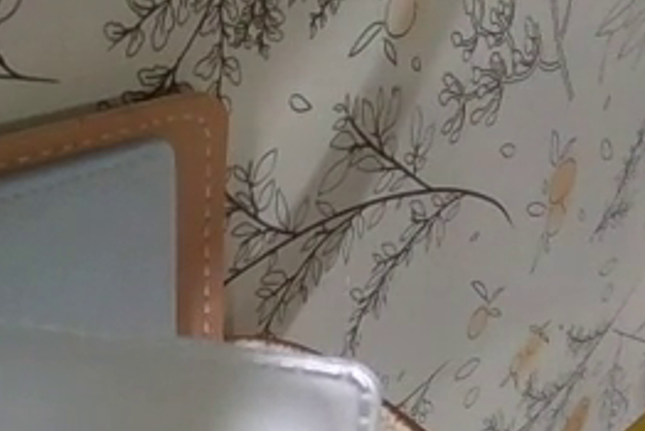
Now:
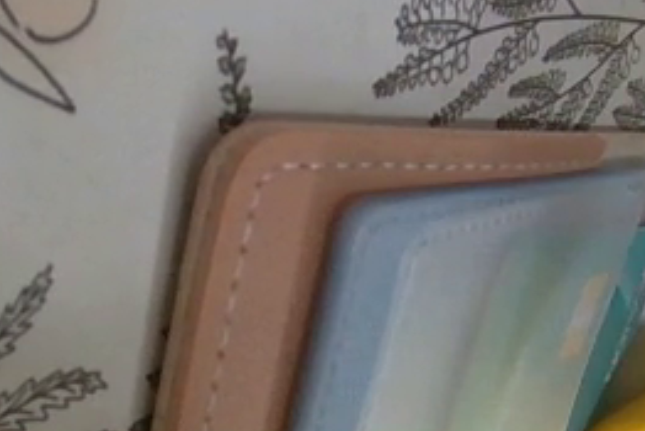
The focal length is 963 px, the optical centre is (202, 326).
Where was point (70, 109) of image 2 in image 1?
out of view
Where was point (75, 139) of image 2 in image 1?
out of view
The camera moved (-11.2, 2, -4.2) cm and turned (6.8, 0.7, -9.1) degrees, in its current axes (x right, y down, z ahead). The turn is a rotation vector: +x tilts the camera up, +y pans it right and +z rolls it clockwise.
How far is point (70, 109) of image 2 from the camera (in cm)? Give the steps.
In image 1: out of view, so can't triangulate
Depth by eye ~ 6.3 cm
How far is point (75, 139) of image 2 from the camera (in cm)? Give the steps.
In image 1: out of view, so can't triangulate
Depth by eye ~ 6.4 cm
